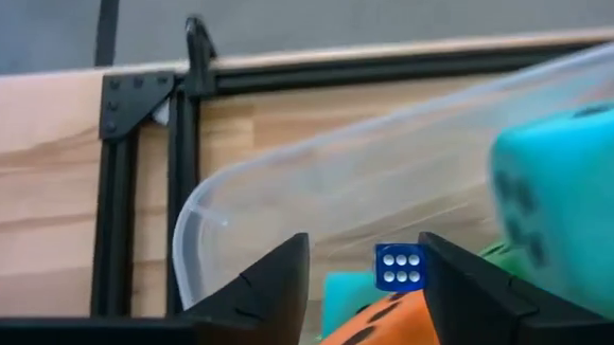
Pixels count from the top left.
### Across and up/down, how far is the tiny blue die from where the TCP is pointing?
I'd say 0.9 cm to the right and 0.2 cm down.

### Give the depth of the tiny blue die relative to the camera.
Its depth is about 10.1 cm.

